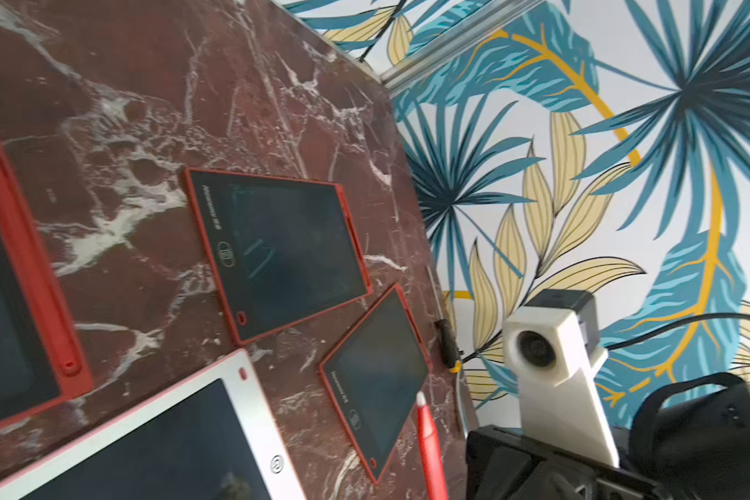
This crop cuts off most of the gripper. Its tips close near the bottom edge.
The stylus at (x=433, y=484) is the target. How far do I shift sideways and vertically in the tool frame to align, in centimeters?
1cm to the right, then 3cm down
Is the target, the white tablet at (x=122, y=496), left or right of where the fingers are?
Left
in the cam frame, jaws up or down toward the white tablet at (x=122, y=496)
Down
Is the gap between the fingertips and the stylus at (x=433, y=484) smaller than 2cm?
No
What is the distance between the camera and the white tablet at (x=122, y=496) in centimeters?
Around 21cm
